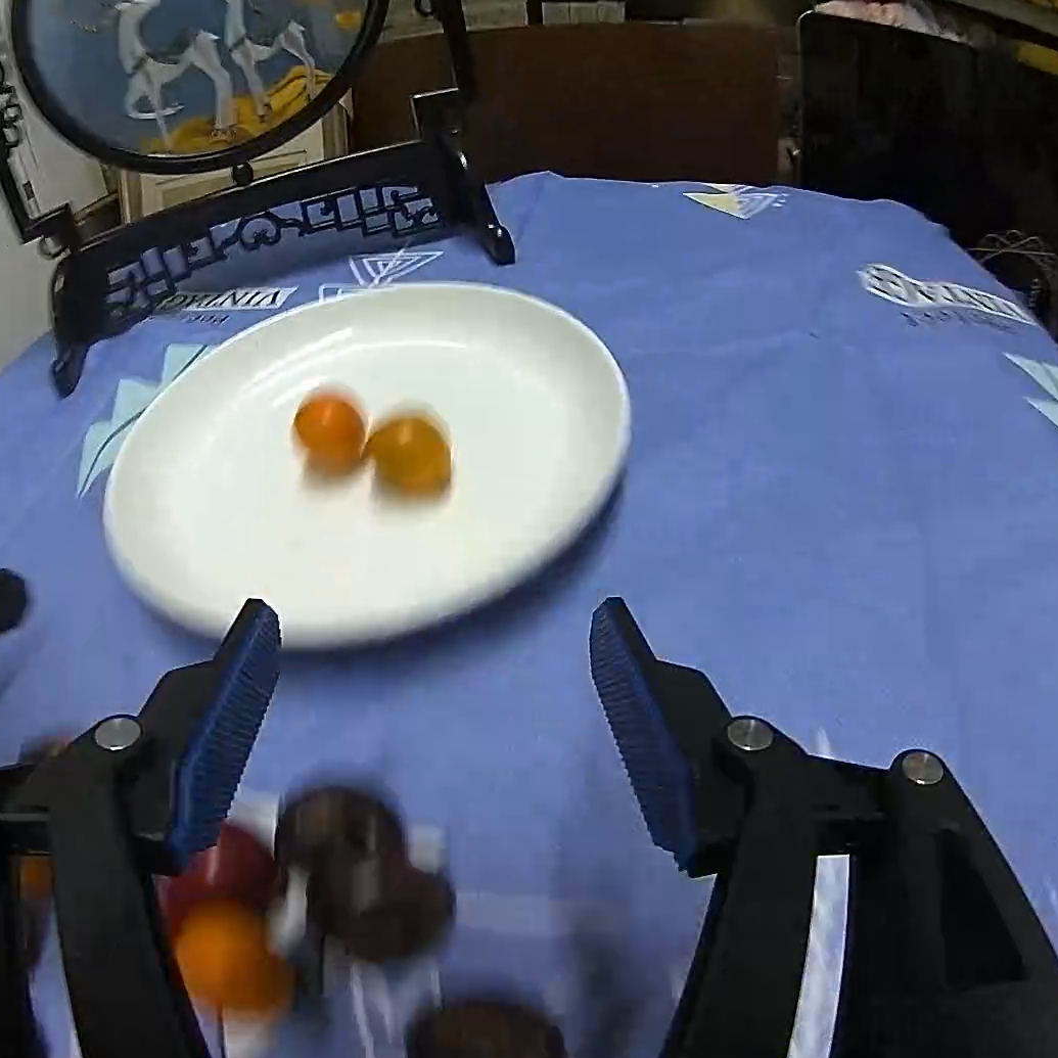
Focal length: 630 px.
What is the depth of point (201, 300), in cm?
52.6
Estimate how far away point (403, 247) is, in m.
0.543
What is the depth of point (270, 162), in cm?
121.8
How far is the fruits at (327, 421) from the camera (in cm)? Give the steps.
Real size ≈ 4.3 cm
Endpoints: (321, 391), (340, 477)
Size in the image = √((340 - 321)² + (477 - 391)²) = 88 px
Depth = focal length × real size / size in the image = 630 × 4.3 / 88 = 30.8 cm
